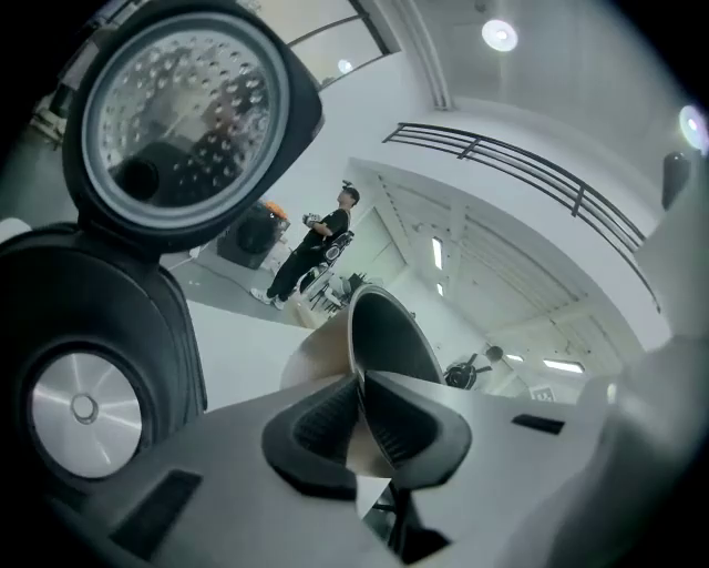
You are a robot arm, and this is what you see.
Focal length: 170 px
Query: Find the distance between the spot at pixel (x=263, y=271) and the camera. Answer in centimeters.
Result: 238.1
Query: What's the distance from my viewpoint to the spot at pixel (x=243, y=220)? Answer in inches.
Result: 64.6
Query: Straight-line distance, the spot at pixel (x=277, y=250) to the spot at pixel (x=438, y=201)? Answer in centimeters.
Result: 260.7
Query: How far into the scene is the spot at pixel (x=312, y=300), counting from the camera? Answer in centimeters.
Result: 354.6
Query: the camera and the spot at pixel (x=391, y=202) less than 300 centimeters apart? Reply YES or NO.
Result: NO
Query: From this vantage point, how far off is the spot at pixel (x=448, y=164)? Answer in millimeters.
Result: 1574
